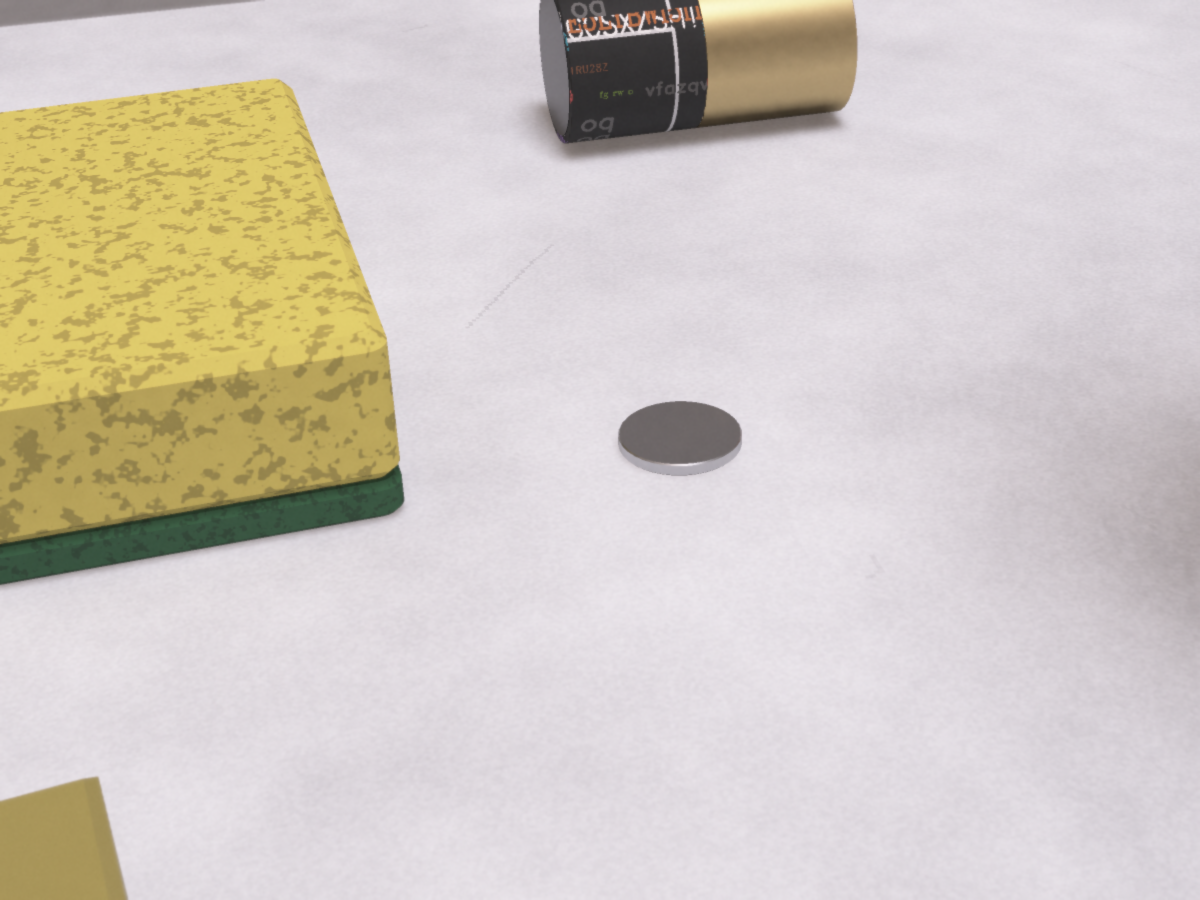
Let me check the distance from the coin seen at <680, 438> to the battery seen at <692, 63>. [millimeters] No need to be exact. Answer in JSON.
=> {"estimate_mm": 118}
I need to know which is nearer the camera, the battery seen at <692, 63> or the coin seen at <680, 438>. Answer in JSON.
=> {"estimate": "coin"}
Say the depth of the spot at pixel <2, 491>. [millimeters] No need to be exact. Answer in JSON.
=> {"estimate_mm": 236}
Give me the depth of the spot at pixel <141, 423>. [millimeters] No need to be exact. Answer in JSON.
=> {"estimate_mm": 237}
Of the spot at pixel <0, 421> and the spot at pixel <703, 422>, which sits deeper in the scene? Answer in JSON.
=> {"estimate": "spot at pixel <703, 422>"}
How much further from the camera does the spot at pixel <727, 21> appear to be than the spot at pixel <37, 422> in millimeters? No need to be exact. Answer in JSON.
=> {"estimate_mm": 125}
